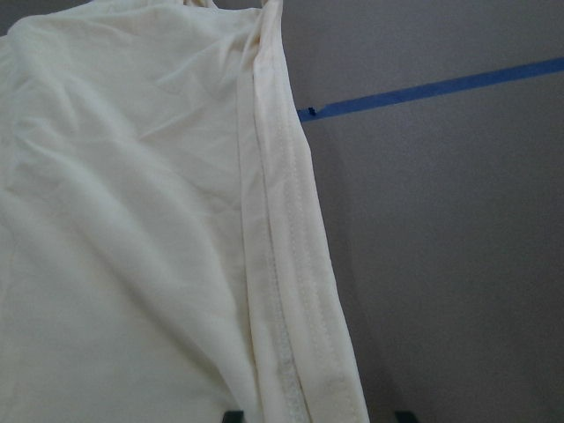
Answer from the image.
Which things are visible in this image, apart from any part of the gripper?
A white cloth, a dark grey surface and a blue strip are visible.
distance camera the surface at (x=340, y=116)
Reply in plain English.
The surface at (x=340, y=116) appears at a camera distance of 26.4 centimetres.
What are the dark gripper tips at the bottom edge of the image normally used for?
Grasping and holding objects
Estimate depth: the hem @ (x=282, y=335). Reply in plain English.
Relative to the camera, the hem @ (x=282, y=335) sits at a depth of 21.0 centimetres.
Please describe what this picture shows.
A piece of white fabric with stitched edges lies loosely on a dark grey surface that is crossed by a narrow blue strip.
